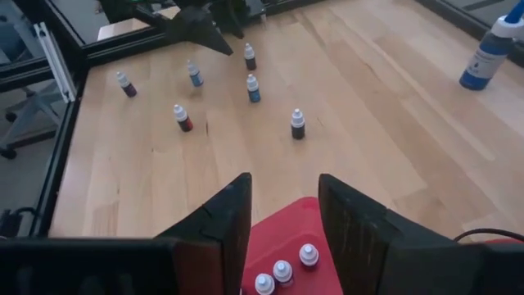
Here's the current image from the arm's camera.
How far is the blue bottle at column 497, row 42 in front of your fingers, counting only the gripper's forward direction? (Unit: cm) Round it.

About 26 centimetres

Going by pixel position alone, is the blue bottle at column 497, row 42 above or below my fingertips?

Above

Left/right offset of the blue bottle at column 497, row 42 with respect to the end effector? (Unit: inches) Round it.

Right 11 inches

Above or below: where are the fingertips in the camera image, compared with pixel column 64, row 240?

Above

